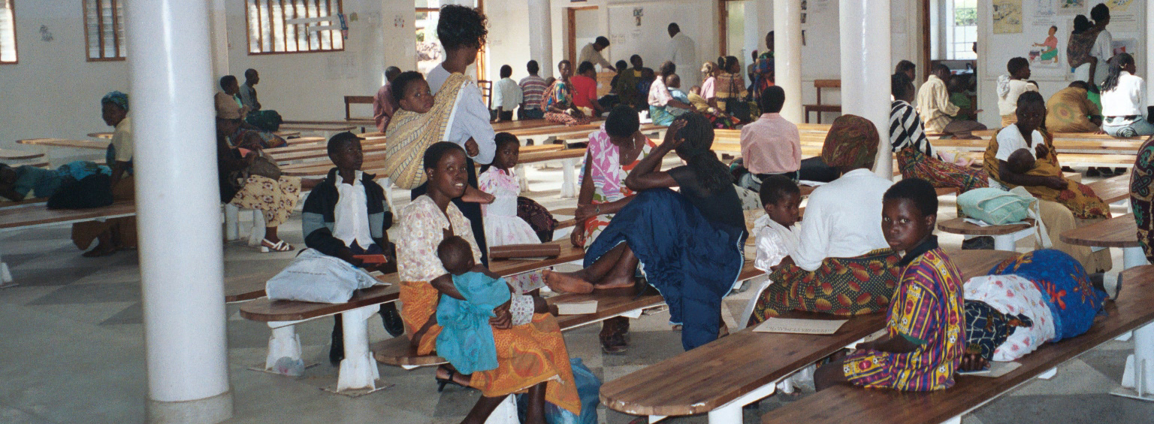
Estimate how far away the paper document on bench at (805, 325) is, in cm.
366.8
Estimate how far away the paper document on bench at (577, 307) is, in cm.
425.4
